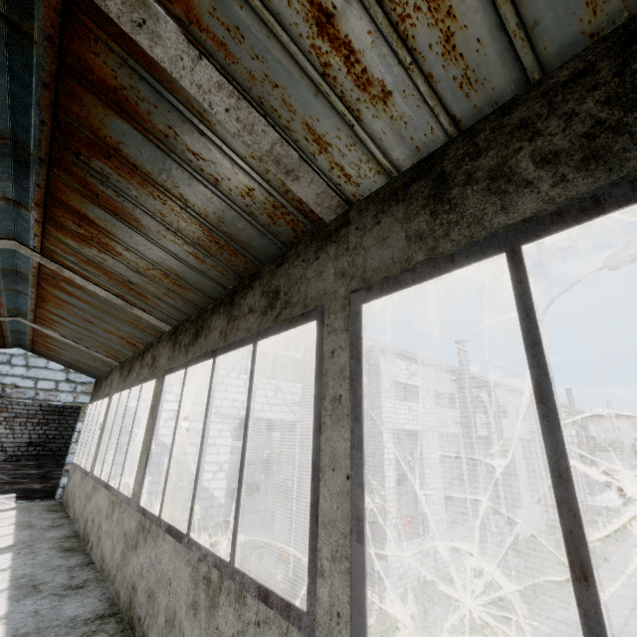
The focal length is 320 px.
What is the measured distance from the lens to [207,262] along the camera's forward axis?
280 centimetres

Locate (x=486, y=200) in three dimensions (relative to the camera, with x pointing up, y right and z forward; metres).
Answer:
(0.46, 0.66, 1.25)

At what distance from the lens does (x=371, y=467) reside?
13.7 metres

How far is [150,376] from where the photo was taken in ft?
14.4

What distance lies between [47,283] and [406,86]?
188 inches

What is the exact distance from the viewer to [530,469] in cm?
2936

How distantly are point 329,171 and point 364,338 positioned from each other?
95cm

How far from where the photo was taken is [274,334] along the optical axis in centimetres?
221

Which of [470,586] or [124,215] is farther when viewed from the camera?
[470,586]

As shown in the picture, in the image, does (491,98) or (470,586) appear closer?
(491,98)

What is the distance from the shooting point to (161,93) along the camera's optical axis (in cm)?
166

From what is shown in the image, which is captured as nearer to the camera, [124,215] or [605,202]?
[605,202]

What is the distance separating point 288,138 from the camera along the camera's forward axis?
168cm

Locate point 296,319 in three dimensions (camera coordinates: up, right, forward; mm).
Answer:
(-10, -144, 2055)

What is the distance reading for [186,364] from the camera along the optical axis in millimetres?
3426

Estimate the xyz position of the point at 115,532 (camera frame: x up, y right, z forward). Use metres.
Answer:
(-2.53, -2.39, 3.76)

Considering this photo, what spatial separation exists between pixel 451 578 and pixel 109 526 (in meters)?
17.5

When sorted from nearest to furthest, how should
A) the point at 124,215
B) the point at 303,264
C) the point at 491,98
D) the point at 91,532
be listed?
1. the point at 491,98
2. the point at 303,264
3. the point at 124,215
4. the point at 91,532

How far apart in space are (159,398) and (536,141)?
4.14 m

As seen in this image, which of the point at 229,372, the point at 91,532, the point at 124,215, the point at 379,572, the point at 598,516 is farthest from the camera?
the point at 598,516

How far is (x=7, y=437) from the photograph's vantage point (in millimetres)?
20047

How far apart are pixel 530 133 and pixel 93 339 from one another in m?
6.65

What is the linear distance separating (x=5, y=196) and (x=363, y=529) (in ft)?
12.2
